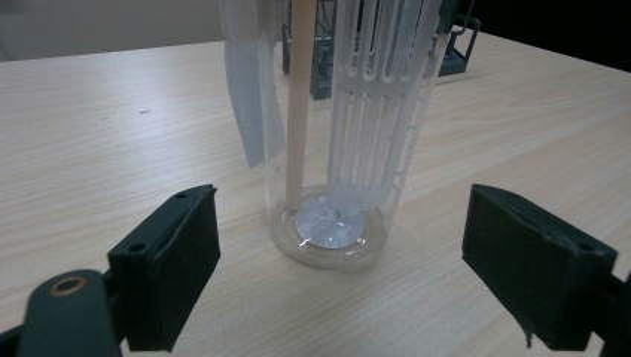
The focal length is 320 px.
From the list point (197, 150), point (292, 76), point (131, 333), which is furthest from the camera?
point (197, 150)

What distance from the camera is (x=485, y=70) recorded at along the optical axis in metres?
0.437

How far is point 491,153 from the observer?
264mm

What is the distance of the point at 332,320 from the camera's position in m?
0.144

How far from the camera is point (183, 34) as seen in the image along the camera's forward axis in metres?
1.499

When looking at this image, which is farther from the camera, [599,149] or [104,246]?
[599,149]

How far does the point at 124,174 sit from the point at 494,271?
21.9cm

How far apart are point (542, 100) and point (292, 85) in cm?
36.1

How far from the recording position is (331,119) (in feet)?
0.416

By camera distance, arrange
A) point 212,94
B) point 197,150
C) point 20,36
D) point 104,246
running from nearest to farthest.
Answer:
point 104,246, point 197,150, point 212,94, point 20,36

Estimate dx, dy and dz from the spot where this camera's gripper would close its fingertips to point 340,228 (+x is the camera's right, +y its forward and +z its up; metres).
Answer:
(0.003, 0.047, -0.017)

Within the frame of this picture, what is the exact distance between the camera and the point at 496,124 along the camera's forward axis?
307 millimetres

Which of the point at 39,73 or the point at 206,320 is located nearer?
the point at 206,320

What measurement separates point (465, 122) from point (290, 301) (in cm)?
24.5

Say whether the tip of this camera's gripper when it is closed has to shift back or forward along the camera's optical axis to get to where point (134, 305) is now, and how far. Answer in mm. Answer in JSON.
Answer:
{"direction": "back", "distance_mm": 47}

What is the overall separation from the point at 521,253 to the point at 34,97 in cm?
39.0

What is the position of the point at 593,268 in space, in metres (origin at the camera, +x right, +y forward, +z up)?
(0.055, 0.063, -0.018)

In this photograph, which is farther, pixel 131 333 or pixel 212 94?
pixel 212 94

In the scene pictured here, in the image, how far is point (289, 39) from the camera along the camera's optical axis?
0.113 meters

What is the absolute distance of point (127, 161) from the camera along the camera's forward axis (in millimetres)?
226

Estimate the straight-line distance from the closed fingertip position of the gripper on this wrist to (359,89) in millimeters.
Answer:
41

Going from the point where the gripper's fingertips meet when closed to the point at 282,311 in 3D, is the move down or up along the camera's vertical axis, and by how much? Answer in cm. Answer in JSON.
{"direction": "down", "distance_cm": 5.3}

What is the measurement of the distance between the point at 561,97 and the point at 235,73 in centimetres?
39.7

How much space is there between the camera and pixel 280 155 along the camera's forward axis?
0.465 ft

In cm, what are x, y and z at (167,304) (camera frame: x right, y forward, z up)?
(-3.2, 7.0, -2.7)

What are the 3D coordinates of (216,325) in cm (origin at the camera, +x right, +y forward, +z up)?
(-4.3, 13.9, -6.3)

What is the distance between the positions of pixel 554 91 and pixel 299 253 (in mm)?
395
